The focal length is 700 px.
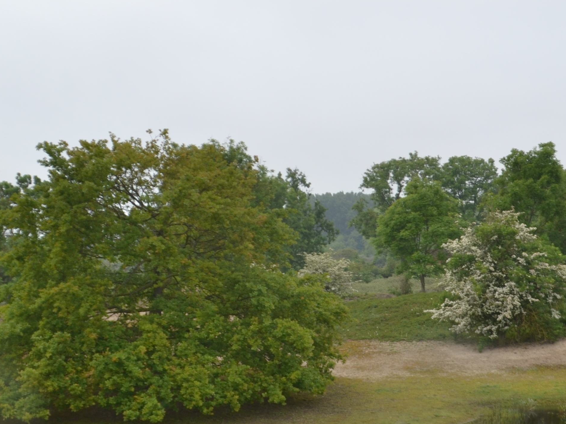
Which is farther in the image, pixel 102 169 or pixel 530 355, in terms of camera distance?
pixel 530 355

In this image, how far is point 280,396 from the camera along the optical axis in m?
20.4

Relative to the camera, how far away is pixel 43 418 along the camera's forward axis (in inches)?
832

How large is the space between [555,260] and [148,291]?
2004 cm

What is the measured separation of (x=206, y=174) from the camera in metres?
21.6

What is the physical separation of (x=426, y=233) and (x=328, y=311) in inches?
821

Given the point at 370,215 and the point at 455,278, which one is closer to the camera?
the point at 455,278

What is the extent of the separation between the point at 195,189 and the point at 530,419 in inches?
480

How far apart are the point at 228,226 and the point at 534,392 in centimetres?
1210

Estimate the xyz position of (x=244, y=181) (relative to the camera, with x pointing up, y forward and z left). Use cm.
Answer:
(99, 2339, 120)

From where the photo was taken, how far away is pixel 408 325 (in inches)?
1392

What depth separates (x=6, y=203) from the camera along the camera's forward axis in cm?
4267

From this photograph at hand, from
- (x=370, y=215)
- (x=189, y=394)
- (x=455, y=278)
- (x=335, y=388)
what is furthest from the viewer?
(x=370, y=215)

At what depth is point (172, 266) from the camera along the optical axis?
830 inches

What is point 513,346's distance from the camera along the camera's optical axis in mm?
30350

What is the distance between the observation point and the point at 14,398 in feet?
65.4

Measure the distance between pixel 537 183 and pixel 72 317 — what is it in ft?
88.8

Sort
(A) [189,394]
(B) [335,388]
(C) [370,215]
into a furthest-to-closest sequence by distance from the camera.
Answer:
(C) [370,215], (B) [335,388], (A) [189,394]

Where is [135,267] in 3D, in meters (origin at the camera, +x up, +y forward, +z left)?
(-1.73, 22.26, 4.48)

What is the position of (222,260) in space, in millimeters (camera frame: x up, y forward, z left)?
(-1572, 22694, 1841)

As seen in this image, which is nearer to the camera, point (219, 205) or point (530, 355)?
point (219, 205)

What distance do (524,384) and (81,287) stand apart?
15930 mm

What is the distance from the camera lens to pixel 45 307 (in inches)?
807
